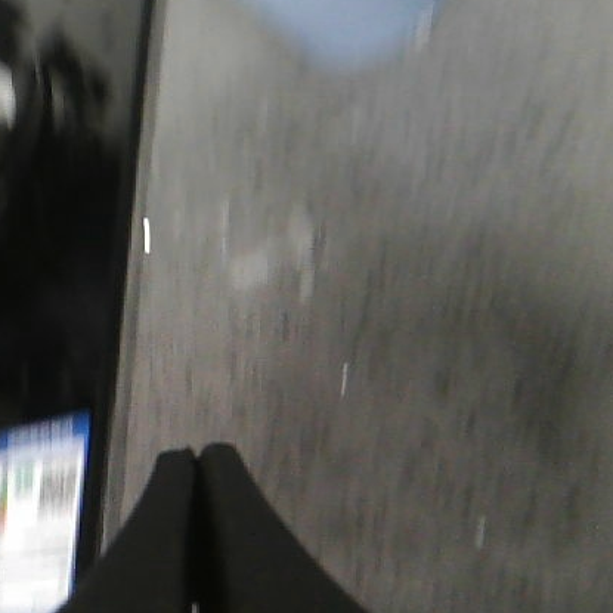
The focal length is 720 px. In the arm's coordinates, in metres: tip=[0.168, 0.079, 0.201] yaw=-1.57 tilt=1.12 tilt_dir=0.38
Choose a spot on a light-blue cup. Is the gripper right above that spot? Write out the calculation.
Light-blue cup: pixel (352, 16)
Going straight down, the gripper lands at: (398, 586)
Gap right in the picture ≈ 0.030 m (as if seen from straight overhead; perspective puts the point's pixel left of the landing spot)
Gap up in the picture ≈ 0.156 m
Picture right, in the arm's axes = (cos(yaw), sin(yaw)) = (cos(-1.57), sin(-1.57)) = (0.001, -1.000)
Picture up, in the arm's axes = (-sin(yaw), cos(yaw)) = (1.000, 0.001)
Move = gap right × picture right + gap up × picture up = 0.030 × (0.001, -1.000) + 0.156 × (1.000, 0.001) = (0.156, -0.030) m
Goal = tip + move = (0.168, 0.079) + (0.156, -0.030) = (0.324, 0.049) m
Distance to move = √(0.156² + (-0.030)²) = 0.159 m
Lined up (within 0.02 m)? 0.159 ≥ 0.02, so no
